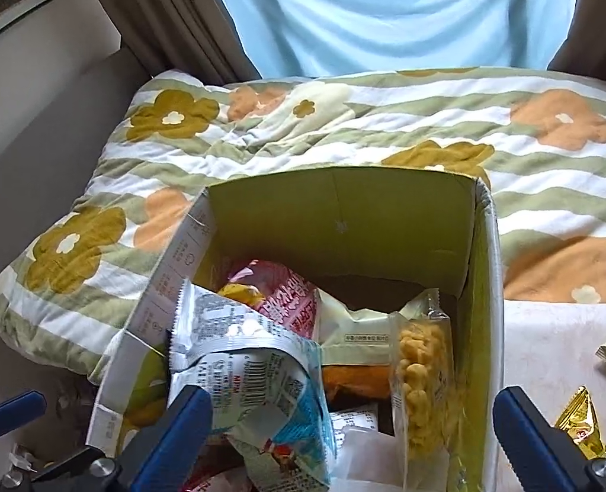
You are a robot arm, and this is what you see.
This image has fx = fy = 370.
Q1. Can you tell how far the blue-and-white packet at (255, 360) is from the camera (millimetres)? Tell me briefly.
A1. Roughly 183 mm.

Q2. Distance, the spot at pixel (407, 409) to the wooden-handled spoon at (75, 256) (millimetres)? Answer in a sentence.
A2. The camera can't see the wooden-handled spoon from here.

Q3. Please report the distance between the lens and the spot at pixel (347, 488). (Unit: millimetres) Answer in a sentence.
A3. It's about 170 mm away.

